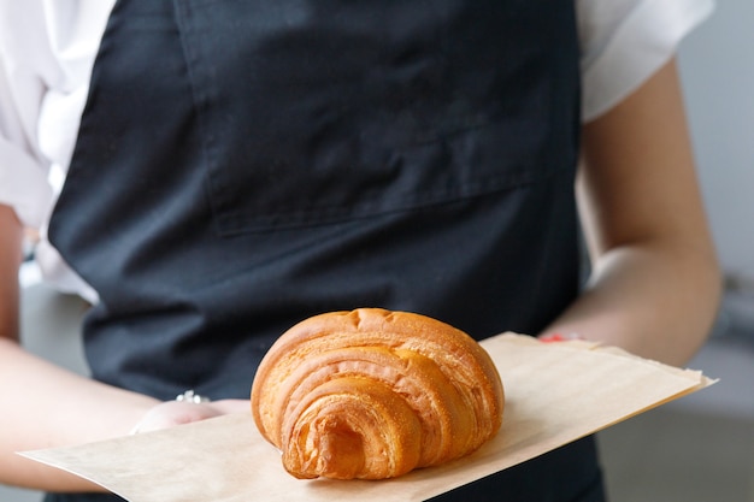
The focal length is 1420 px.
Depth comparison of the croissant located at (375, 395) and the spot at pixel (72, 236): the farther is the spot at pixel (72, 236).
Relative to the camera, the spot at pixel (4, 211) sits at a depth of 87cm.
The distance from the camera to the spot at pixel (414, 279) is 85cm.
